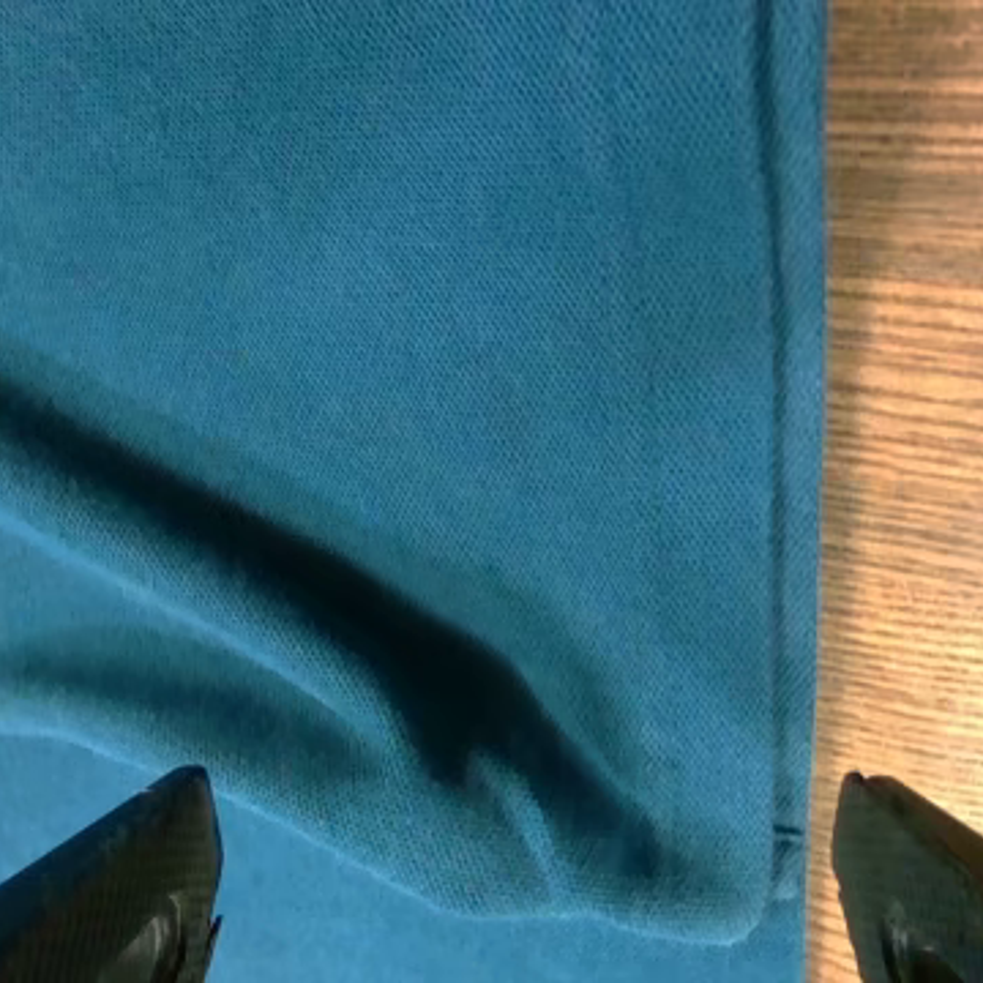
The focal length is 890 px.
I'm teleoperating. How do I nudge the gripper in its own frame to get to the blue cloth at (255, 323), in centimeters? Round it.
5 cm to the left, 4 cm up, 7 cm forward.
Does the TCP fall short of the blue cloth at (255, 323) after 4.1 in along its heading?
No.
